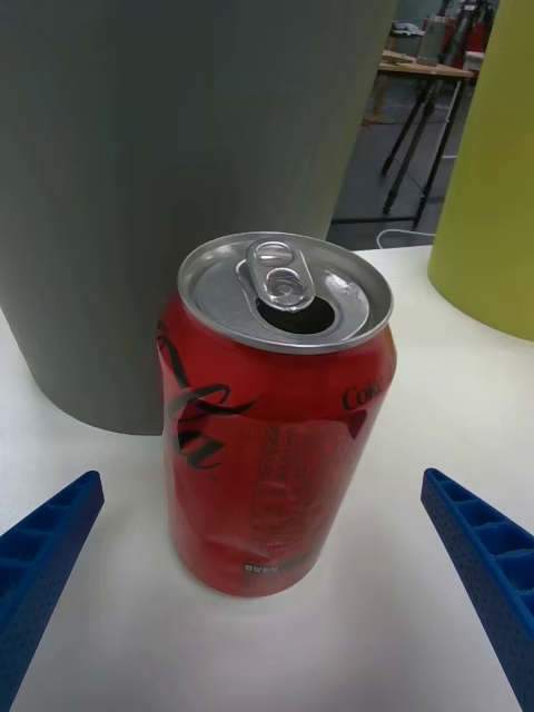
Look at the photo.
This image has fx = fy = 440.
### At what distance from the camera does the gray bin at (167, 167) appear? A rough figure will do.
132 mm

### How far is the can at (278, 423) located from the gray bin at (167, 167)? A rough figure will do.
86 mm

### How far away does pixel (389, 531) sit from the point where this was shot? A rough figure will do.
196 mm

### Range to the can at (278, 423)? A rough figure will do.
100 mm

### Work out how far pixel (139, 539) is from pixel (119, 552). A rough figure will do.
9 mm

### what is distance of pixel (139, 539) to the camera
A rough figure will do.
181 mm

### Do you think pixel (119, 552) or pixel (231, 7) is closer to the camera?
Pixel (231, 7)

### What's the depth of pixel (85, 20) in this frame? A rough figure will do.
104 mm

